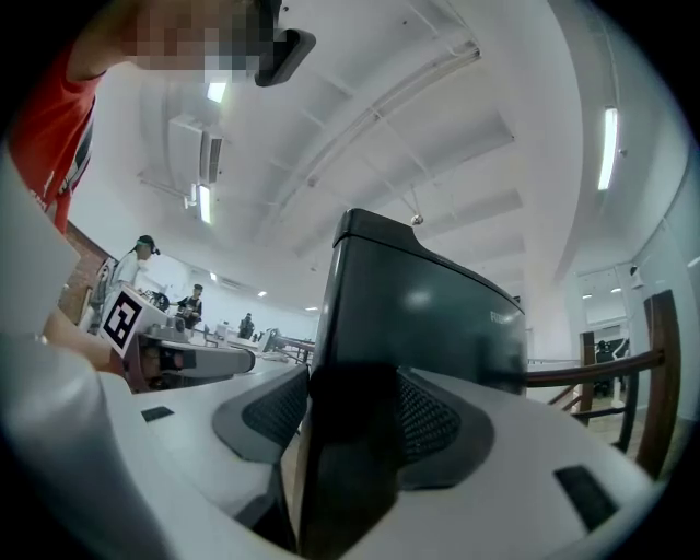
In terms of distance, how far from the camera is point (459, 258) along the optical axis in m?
4.13

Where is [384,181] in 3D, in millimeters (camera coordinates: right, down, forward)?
(447, -1311, 1932)

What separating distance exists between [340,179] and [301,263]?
10.639ft

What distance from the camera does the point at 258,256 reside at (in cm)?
498.9

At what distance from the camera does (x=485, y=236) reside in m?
3.18

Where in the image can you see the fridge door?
(438, 306)

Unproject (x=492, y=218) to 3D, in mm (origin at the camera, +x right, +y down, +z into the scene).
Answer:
(2968, -1325, 2684)

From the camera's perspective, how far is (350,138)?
70.68 inches

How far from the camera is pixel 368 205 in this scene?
3.12 metres

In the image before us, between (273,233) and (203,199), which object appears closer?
(203,199)

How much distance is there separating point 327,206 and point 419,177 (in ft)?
6.07

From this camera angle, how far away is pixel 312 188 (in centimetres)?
275.0

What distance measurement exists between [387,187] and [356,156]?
802 mm

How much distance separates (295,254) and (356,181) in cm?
323.9

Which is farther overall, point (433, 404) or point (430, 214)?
point (430, 214)

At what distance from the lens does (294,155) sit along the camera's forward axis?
84.50 inches

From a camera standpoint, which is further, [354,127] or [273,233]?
[273,233]

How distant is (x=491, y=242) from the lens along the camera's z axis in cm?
325.6
